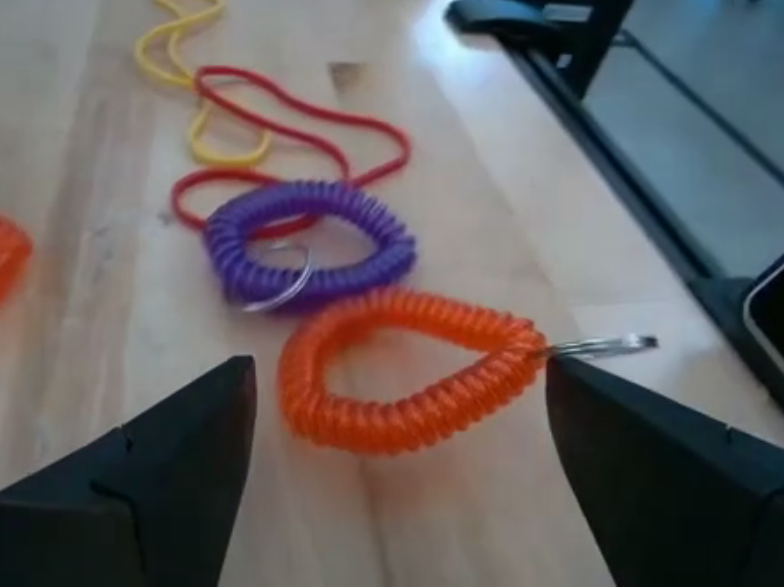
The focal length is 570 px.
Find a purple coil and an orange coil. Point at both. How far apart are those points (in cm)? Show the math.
Purple coil: pixel (256, 281), depth ≈ 14.3 cm
Orange coil: pixel (362, 427), depth ≈ 11.0 cm
Gap in the image plane ≈ 3.8 cm
Depth gap = 14.3 − 11.0 = 3.3 cm
Total distance = √(gap in the image plane² + depth gap²) = √(3.8² + 3.3²) = 5.0 cm
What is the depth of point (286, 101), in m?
0.21
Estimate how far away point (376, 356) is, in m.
0.14
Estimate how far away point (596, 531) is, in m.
0.09
